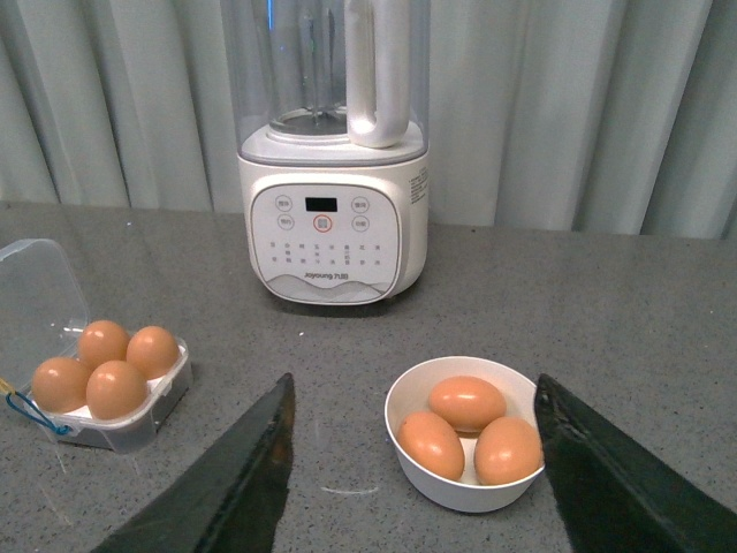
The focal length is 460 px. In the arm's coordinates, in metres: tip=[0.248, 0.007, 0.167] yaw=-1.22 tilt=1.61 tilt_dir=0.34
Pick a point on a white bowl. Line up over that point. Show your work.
White bowl: at (466, 495)
Spot straight below the gripper: below the image
Offset right in the image: about 0.048 m
Offset up in the image: about 0.111 m
Image right, in the arm's axes = (cos(yaw), sin(yaw)) = (cos(-1.22), sin(-1.22)) = (0.344, -0.939)
Image up, in the arm's axes = (-sin(yaw), cos(yaw)) = (0.939, 0.344)
Move = offset right * image right + offset up * image up = 0.048 * (0.344, -0.939) + 0.111 * (0.939, 0.344) = (0.121, -0.007) m
Goal = tip + move = (0.248, 0.007) + (0.121, -0.007) = (0.369, 0.000) m
Length of the move = sqrt(0.121^2 + (-0.007)^2) = 0.121 m
Lined up before moving (within 0.02 m)? 0.121 >= 0.02, so no
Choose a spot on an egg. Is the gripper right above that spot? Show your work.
Egg: at (508, 454)
Spot straight below the gripper: below the image
Offset right in the image: about 0.079 m
Offset up in the image: about 0.133 m
Image right, in the arm's axes = (cos(yaw), sin(yaw)) = (cos(-1.22), sin(-1.22)) = (0.344, -0.939)
Image up, in the arm's axes = (-sin(yaw), cos(yaw)) = (0.939, 0.344)
Move = offset right * image right + offset up * image up = 0.079 * (0.344, -0.939) + 0.133 * (0.939, 0.344) = (0.152, -0.028) m
Goal = tip + move = (0.248, 0.007) + (0.152, -0.028) = (0.400, -0.021) m
Length of the move = sqrt(0.152^2 + (-0.028)^2) = 0.155 m
Lined up (within 0.02 m)? 0.155 >= 0.02, so no
